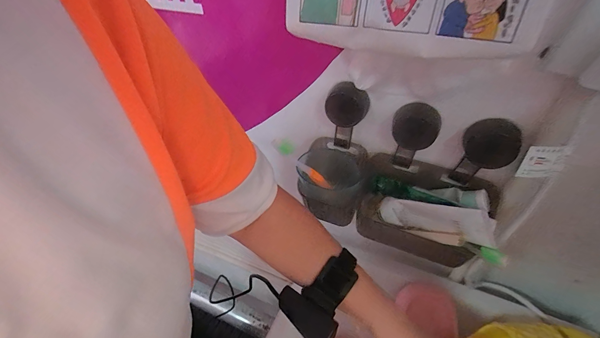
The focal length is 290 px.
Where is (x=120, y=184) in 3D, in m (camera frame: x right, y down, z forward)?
(-0.104, 0.009, 0.171)

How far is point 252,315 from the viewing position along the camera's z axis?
98.9 centimetres

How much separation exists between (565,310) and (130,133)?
66.9cm

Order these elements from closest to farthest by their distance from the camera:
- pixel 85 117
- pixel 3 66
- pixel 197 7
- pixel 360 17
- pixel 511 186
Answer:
1. pixel 3 66
2. pixel 85 117
3. pixel 360 17
4. pixel 511 186
5. pixel 197 7

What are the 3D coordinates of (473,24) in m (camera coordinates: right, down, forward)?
(0.136, -0.114, 0.232)

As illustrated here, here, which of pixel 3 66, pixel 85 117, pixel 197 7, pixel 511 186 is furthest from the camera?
pixel 197 7

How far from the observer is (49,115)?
0.139m

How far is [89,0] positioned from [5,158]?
0.083 m

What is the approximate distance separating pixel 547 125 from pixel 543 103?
38 mm

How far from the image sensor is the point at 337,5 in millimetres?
258

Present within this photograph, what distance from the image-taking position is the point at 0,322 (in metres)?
0.135

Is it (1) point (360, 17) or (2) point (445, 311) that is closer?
(1) point (360, 17)

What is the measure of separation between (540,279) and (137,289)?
1.978 ft

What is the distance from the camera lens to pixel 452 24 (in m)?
0.239

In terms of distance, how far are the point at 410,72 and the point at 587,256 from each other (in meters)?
0.406

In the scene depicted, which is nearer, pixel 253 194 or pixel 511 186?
pixel 253 194

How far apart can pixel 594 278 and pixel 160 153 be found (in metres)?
0.615

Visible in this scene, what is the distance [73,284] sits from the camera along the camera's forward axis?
0.503ft

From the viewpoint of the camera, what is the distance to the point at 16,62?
0.128m

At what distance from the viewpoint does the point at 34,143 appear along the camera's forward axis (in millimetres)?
136

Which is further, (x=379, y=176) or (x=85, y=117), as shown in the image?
(x=379, y=176)

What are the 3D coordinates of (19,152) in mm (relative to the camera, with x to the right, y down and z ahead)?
(-126, -7, 132)

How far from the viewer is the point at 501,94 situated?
1.090 feet
